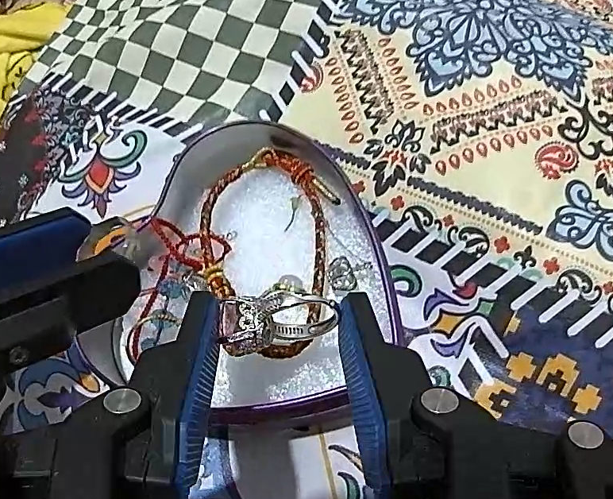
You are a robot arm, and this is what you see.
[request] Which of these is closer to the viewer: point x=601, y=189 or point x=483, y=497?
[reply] Point x=483, y=497 is the nearer one.
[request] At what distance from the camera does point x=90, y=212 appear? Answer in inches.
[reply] 7.9 in.
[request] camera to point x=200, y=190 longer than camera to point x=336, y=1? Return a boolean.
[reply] false
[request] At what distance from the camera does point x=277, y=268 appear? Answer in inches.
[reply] The depth is 6.0 in.
